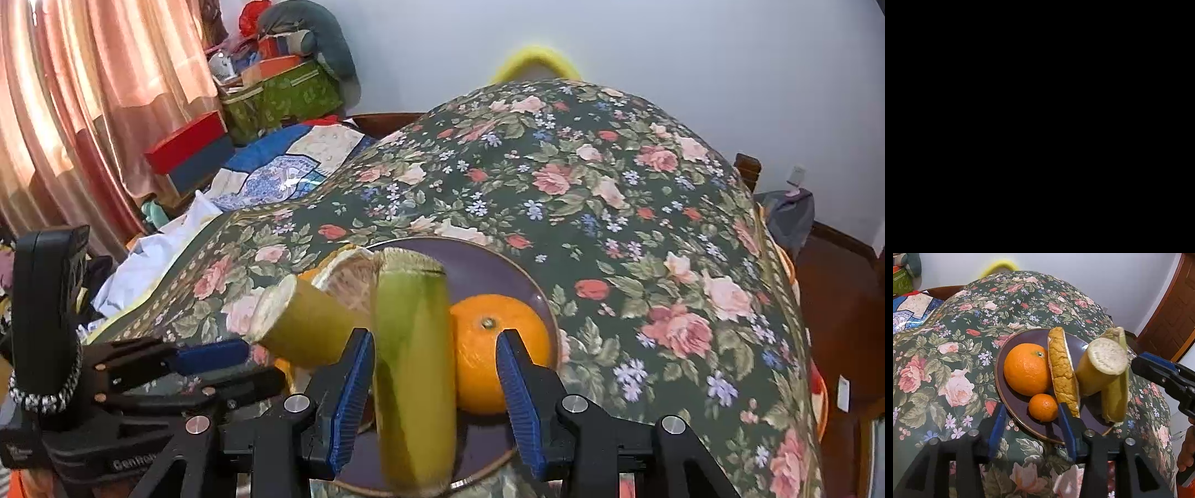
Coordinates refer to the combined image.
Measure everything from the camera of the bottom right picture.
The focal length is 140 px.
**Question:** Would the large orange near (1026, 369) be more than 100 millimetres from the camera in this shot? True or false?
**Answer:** true

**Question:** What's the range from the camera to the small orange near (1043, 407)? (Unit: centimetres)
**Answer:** about 13.4 centimetres

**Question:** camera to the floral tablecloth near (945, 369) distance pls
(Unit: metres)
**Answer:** about 0.141 metres

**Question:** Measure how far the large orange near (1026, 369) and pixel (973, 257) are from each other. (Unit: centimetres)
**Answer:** about 137.6 centimetres

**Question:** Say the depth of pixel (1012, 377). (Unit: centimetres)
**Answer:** about 14.3 centimetres

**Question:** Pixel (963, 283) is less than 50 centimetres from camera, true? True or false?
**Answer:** false

